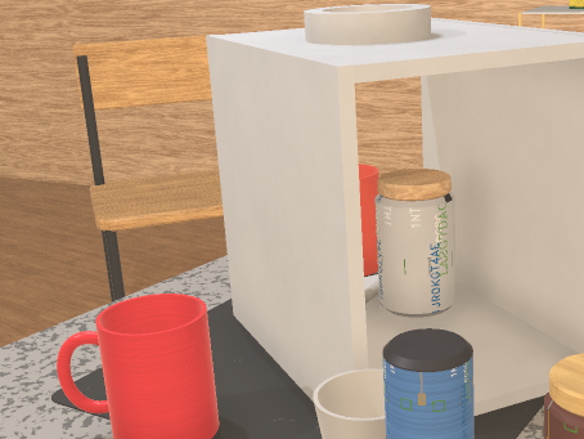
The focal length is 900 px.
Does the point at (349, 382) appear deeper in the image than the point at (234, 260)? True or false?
False.
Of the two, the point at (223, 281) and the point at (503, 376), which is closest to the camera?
The point at (503, 376).
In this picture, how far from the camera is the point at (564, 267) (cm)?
76.4 cm.
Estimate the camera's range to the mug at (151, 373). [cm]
66.1 cm.
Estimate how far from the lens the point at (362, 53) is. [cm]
65.3 cm.
